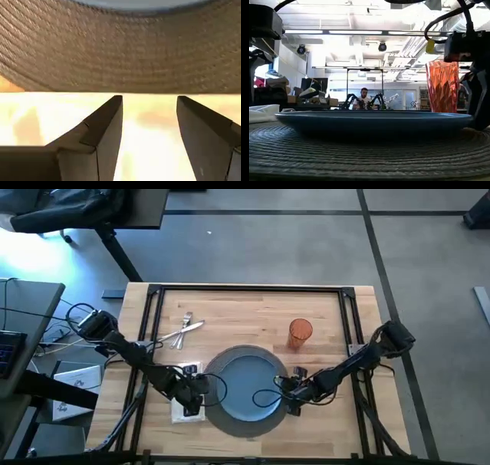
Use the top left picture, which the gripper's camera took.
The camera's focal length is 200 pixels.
Query: Tell me which way, left or right, the TCP should go for the napkin seen at (11, 122).
Result: Left
Query: Advance the TCP 1 centimetre along its approach direction: would it remain short of the napkin seen at (11, 122)? Reply YES or NO.
Result: YES
